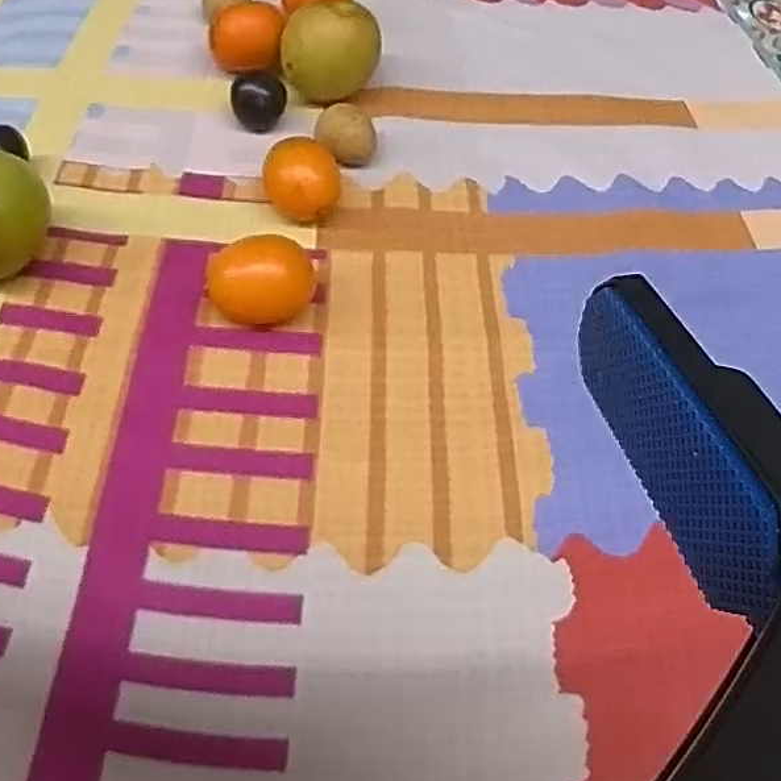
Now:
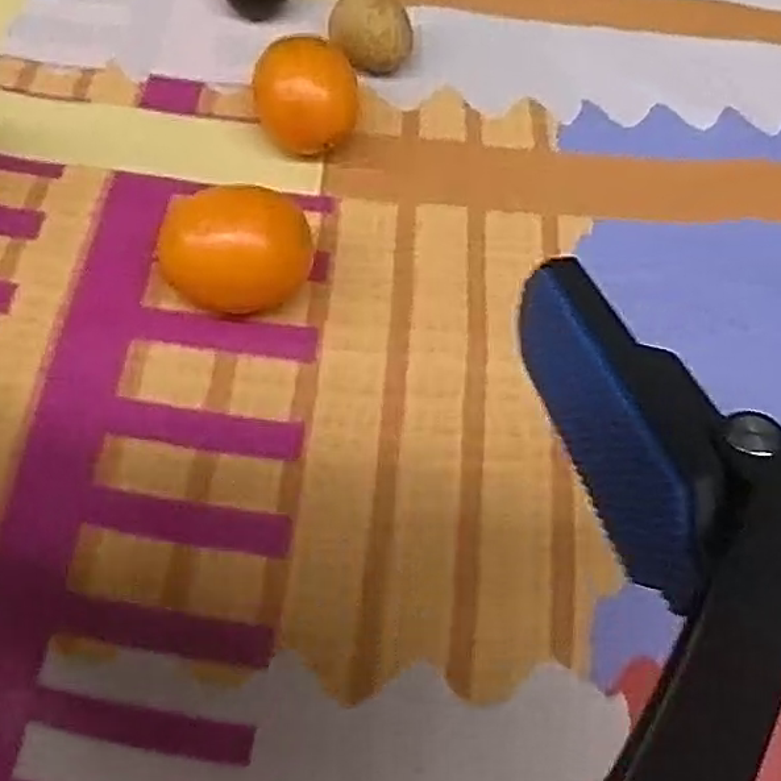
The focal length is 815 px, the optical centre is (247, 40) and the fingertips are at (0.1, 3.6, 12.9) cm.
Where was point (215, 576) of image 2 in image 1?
[264, 496]
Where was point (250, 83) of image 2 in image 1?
[260, 175]
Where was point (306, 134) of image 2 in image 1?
[304, 207]
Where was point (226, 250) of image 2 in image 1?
[258, 276]
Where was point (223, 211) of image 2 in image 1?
[253, 252]
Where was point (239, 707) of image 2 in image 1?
[289, 583]
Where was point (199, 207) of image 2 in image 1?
[236, 251]
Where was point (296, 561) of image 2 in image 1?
[320, 483]
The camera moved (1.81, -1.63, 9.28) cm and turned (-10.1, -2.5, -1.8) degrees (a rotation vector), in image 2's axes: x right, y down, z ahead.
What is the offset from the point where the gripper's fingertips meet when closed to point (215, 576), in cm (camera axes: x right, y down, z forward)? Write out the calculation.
Match in image 1: (264, 496)
Lens distortion: too large to triangulate
Estimated depth ~ 14.5 cm
Right of the camera ~ -0.7 cm
Down from the camera ~ 11.3 cm
Offset = (right, down, depth) - fingertips = (-0.7, 11.3, 14.5) - (0.1, 3.6, 12.9) = (-0.8, 7.7, 1.6) cm
If I closed now, would that point be between the fingertips? no
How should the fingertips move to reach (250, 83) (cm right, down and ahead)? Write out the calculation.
Match in image 1: (260, 175)
Lens distortion: small
With the camera's turn undone = (260, 175) rotated by (10.1, 2.5, 1.8) degrees = (293, 31)
Parallax in y = 31 - 83 = -52 px
Pixels from centre = 31 - 40 = -9 px
Depth = (focal length * move down - pixels from centre * move ahead) / parallax = (815 * (-1.63) - (-9) * 9.28) / (-52) = (-1328.45 - (-83.52)) / (-52) = -1244.93 / (-52) = 23.9 cm
Right of the camera = (x - centre x) * depth / focal length = (250 - 247) * 23.9 / 815 = 0.1 cm
Down from the camera = (y - centre y) * depth / focal length = (83 - 40) * 23.9 / 815 = 1.3 cm
Offset = (right, down, depth) - fingertips = (0.1, 1.3, 23.9) - (0.1, 3.6, 12.9) = (0.0, -2.3, 11.0) cm
If I closed now, would that point be between the fingertips? no
